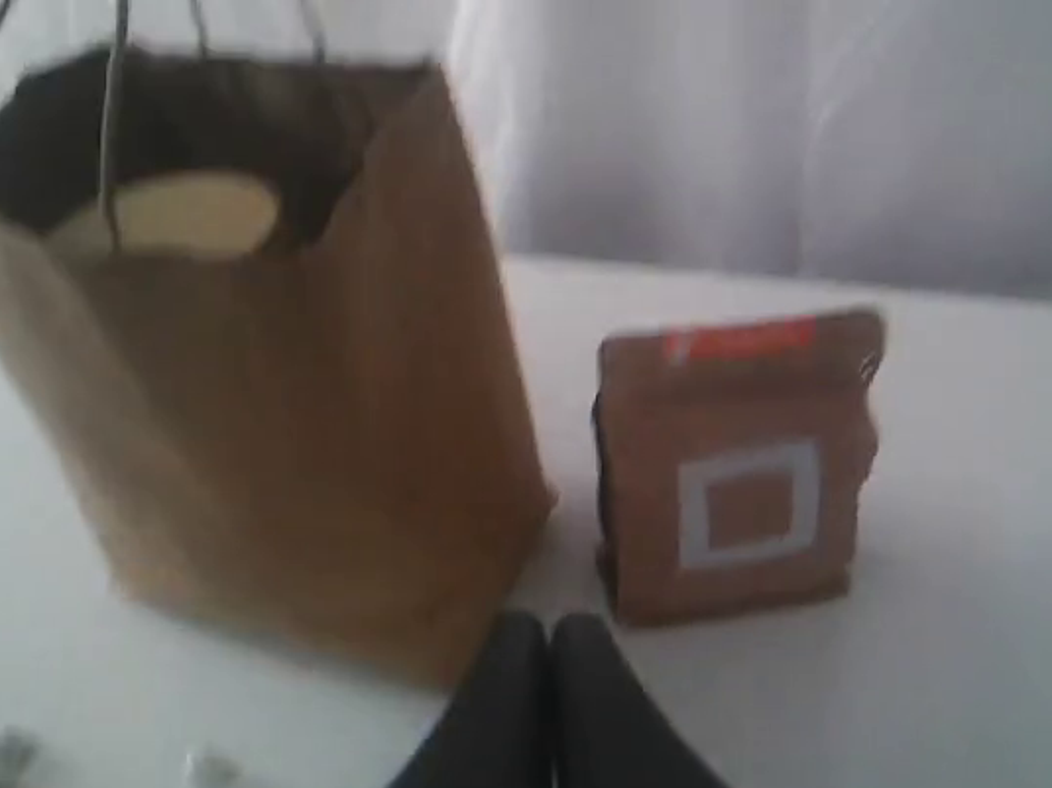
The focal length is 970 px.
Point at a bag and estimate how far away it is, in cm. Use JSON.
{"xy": [290, 427], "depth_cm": 34.7}
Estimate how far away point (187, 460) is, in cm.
37.2
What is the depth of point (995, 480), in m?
0.57
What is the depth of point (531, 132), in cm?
85.0
